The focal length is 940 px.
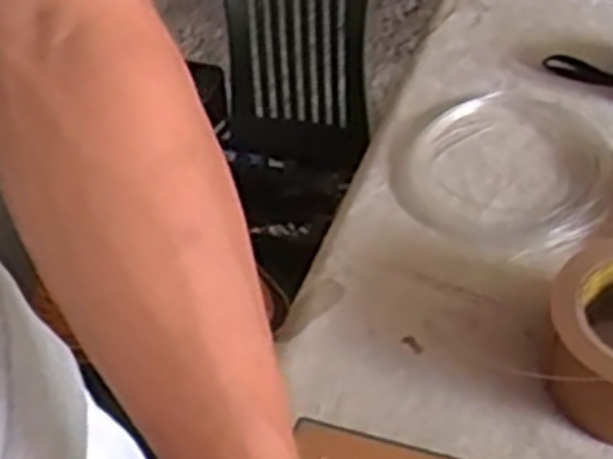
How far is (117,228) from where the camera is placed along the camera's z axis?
1.017 feet

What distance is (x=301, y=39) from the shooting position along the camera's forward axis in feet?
3.903

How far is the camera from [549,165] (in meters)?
0.639

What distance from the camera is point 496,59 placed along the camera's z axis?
744 mm

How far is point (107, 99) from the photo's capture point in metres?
0.306

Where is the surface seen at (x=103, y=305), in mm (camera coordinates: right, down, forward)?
(-67, 25, 317)

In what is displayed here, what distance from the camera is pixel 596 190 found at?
61.5cm

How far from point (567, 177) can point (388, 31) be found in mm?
1772

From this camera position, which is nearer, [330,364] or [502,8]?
[330,364]

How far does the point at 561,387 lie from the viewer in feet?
1.567

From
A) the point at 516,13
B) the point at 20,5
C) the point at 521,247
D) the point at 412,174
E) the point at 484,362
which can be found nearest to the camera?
the point at 20,5

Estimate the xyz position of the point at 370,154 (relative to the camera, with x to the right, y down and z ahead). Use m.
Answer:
(0.045, -0.052, 0.650)

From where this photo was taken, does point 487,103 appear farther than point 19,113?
Yes

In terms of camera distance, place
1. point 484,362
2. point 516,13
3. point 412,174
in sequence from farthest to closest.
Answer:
point 516,13 → point 412,174 → point 484,362

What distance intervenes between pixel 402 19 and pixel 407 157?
175.7cm

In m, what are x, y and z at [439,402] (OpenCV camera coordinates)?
(0.071, 0.093, 0.498)

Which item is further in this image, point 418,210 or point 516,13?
point 516,13

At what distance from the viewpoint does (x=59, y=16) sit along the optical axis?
296 mm

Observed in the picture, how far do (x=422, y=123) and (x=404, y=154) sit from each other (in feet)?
0.144

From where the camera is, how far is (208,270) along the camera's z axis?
1.042 feet

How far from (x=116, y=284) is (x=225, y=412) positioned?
0.055 metres

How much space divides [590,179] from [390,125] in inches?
5.69

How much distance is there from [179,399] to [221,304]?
3.4 cm
